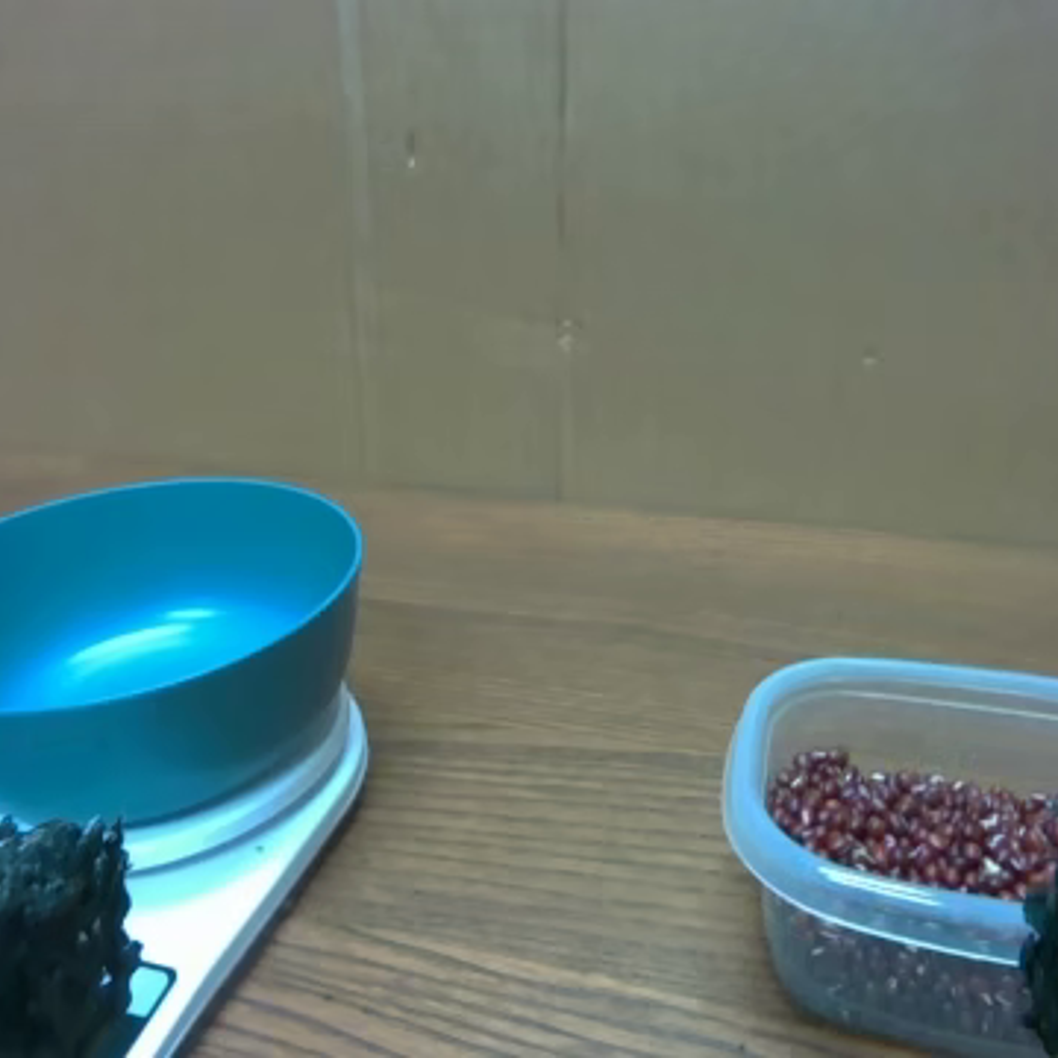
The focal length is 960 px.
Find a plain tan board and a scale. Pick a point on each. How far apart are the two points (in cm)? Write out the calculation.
Plain tan board: at (468, 365), depth: about 63.8 cm
Scale: at (227, 856), depth: about 32.1 cm
Offset in the image plane: about 22.2 cm
Depth offset = 63.8 - 32.1 = 31.7 cm
Total distance = sqrt(offset in the image plane^2 + depth offset^2) = sqrt(22.2^2 + 31.7^2) = 38.7 cm
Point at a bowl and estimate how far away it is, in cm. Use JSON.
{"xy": [95, 656], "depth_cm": 39.4}
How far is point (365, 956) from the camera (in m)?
0.314
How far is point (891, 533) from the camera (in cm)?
61.2
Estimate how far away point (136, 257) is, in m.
0.667
